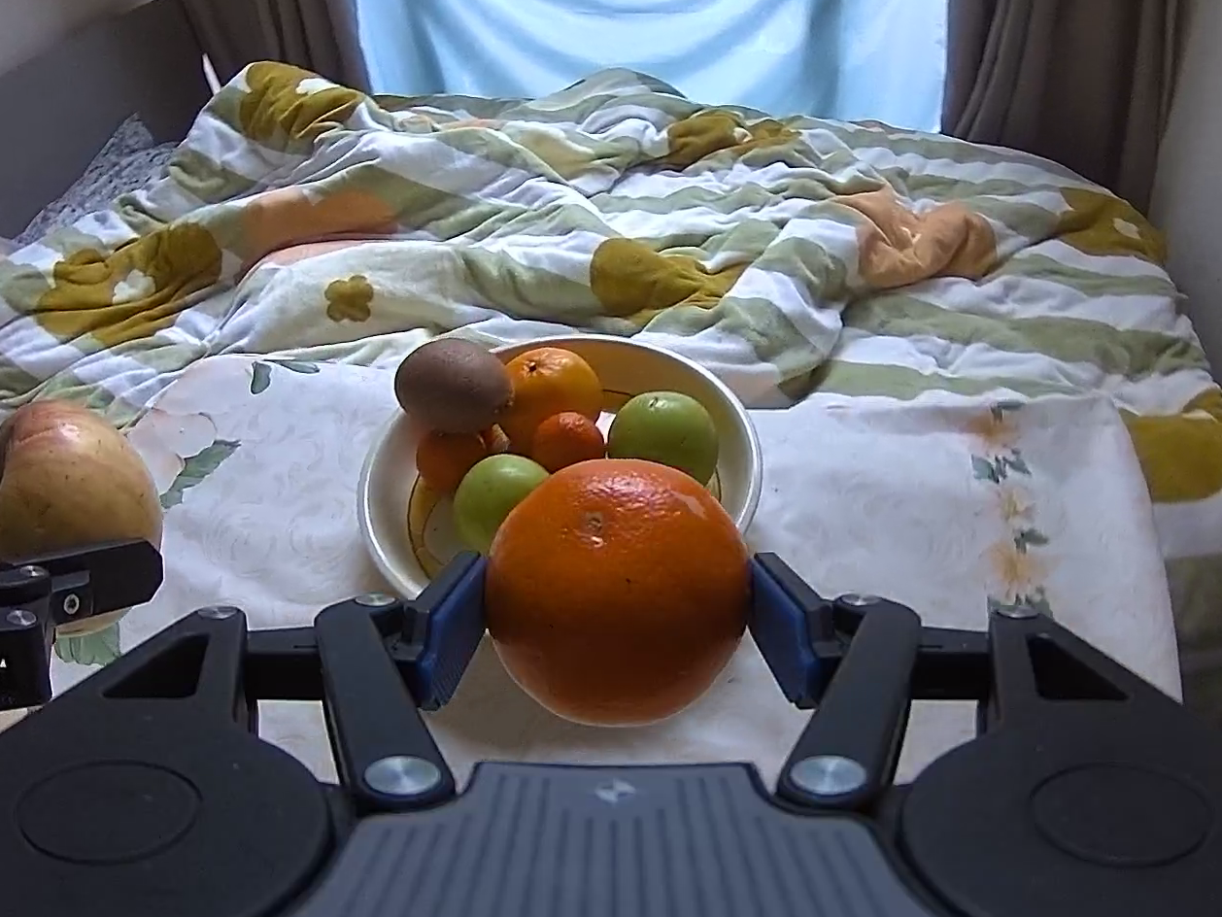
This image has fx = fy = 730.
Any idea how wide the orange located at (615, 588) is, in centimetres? 4.5
